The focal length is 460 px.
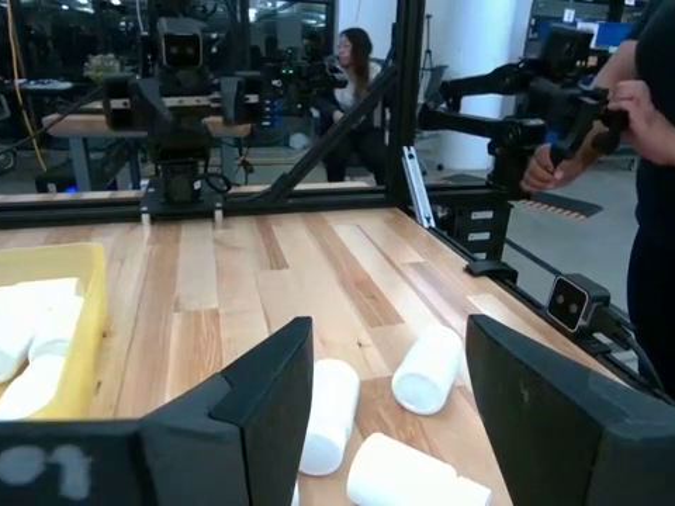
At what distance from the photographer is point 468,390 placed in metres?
0.36

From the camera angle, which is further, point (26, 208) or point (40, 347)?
point (26, 208)

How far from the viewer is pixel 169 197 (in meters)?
0.73

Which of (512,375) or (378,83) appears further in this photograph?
(378,83)

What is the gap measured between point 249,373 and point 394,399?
0.966 ft

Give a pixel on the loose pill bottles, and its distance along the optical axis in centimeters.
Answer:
(428,368), 32.5 centimeters

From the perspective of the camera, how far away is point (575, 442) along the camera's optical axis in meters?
0.06

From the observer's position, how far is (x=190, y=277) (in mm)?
537

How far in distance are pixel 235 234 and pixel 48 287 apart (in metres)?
0.29

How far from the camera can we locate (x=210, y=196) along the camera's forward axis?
75.6 cm

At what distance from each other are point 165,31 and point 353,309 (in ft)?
1.24

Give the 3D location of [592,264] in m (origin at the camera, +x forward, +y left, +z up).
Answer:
(2.551, -1.468, -0.069)

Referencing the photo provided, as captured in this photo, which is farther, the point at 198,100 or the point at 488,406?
the point at 198,100

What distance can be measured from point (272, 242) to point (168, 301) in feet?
0.65

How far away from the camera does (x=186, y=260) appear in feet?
1.92

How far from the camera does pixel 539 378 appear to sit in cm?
7.1

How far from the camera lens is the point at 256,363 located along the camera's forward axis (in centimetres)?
7.9

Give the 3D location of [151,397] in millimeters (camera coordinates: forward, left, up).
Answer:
(348, 141, -109)
